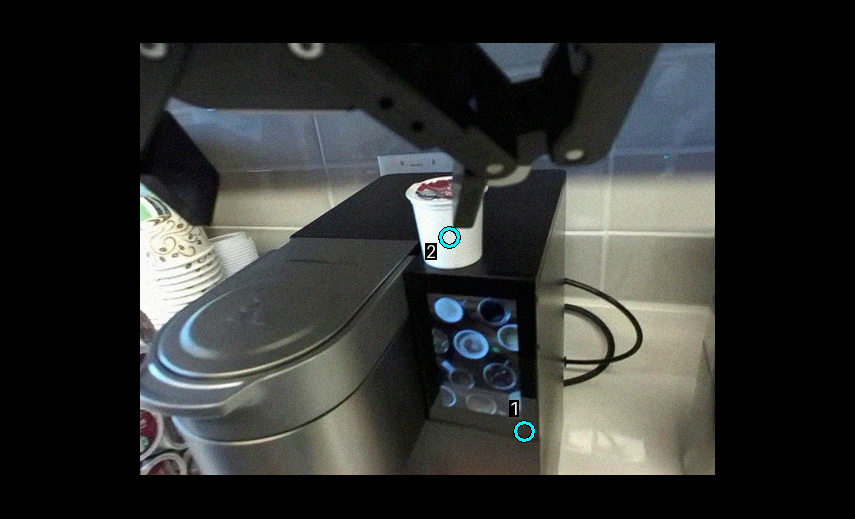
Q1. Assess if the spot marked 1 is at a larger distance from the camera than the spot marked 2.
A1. yes

